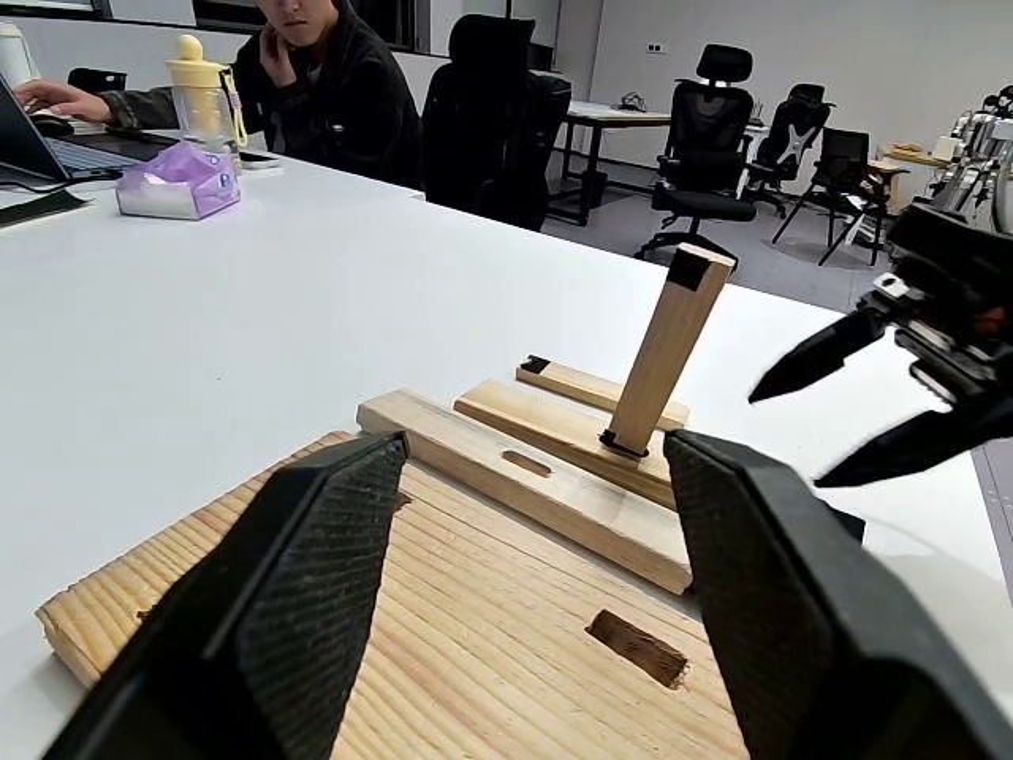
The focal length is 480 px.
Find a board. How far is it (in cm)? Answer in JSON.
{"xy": [638, 534], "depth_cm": 23.7}
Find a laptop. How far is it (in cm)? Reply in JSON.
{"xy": [75, 157], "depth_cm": 73.0}
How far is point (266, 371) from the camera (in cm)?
35.1
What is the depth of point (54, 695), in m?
0.169
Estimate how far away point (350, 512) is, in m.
0.075
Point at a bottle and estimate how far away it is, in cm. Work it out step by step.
Position in the image: (209, 111)
Edge pixels: (176, 111), (234, 97)
Span in the image = √((234 - 176)² + (111 - 97)²) = 60 px
Actual span ≈ 8.5 cm
Depth = focal length × actual span / span in the image = 480 × 8.5 / 60 = 68.0 cm
